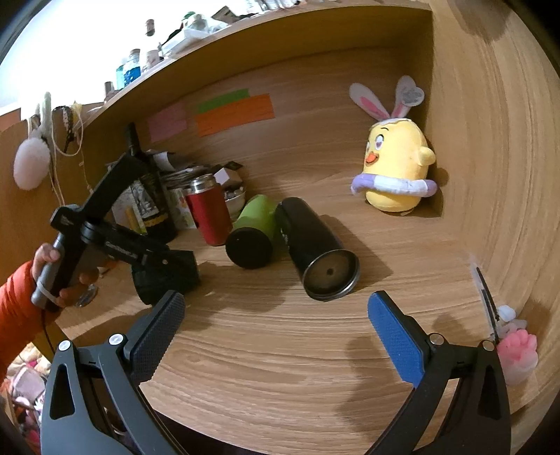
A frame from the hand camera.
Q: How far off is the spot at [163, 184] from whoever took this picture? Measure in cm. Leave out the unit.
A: 45.9
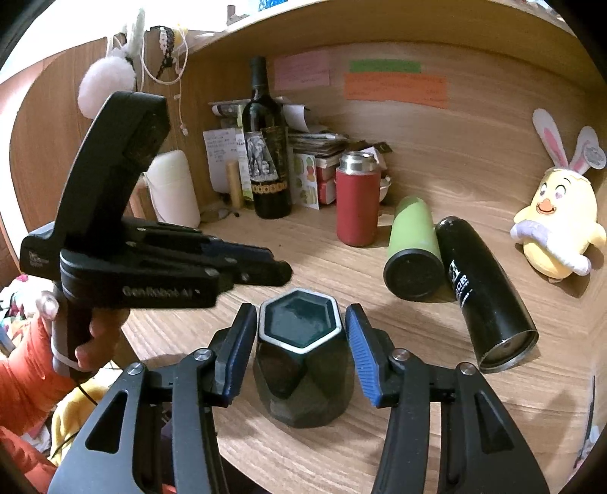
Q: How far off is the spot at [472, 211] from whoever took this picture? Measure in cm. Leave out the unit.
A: 36.8
